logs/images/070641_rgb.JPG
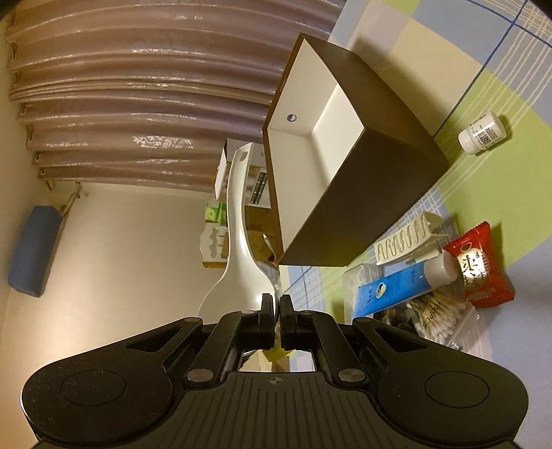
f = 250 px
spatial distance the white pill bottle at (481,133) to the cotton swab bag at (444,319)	16 centimetres
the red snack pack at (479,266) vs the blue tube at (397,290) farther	The blue tube
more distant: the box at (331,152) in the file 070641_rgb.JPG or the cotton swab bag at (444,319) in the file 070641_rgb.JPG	The box
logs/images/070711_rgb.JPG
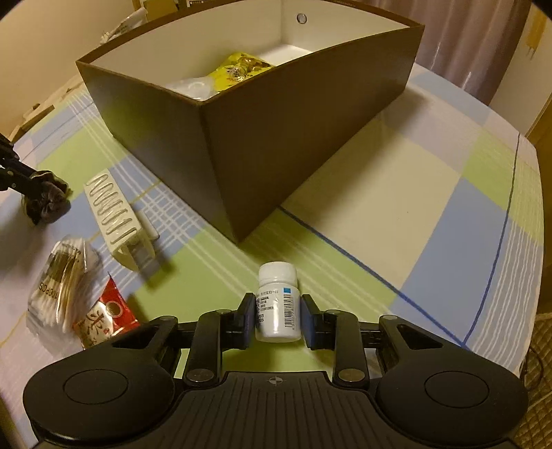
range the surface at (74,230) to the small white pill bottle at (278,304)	21 centimetres
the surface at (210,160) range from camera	11 centimetres
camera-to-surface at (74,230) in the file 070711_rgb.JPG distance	20 centimetres
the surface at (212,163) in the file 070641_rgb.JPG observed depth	192 centimetres
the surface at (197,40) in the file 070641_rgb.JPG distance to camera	106 centimetres
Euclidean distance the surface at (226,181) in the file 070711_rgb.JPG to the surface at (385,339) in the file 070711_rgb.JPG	10 centimetres
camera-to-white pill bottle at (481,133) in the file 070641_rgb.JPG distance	15 centimetres
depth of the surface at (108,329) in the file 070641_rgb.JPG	150 centimetres
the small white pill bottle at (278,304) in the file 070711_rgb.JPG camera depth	13 centimetres
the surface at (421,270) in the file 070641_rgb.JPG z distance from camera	19 centimetres
